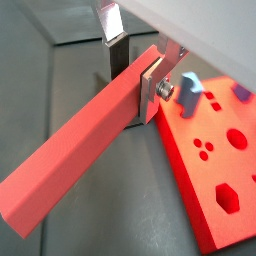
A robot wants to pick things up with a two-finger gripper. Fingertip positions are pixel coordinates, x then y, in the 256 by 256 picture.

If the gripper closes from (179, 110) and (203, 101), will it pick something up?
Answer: Yes

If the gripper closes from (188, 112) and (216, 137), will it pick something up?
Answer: No

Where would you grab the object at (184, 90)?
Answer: [[176, 88], [199, 109]]

